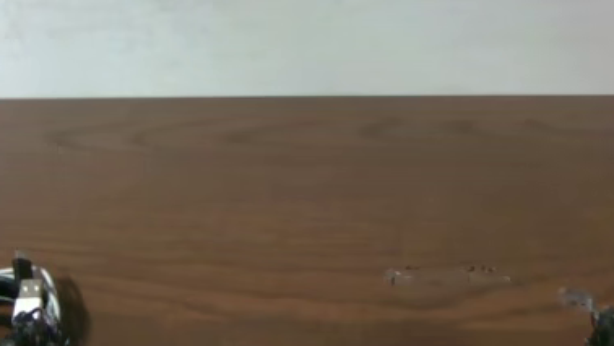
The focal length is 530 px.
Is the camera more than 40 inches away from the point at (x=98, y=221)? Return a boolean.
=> False
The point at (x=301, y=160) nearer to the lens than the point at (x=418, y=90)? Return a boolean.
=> True
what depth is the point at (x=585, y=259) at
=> 14.1 inches.
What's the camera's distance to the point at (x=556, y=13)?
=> 21.2 inches.
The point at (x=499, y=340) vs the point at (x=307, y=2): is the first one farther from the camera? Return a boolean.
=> False
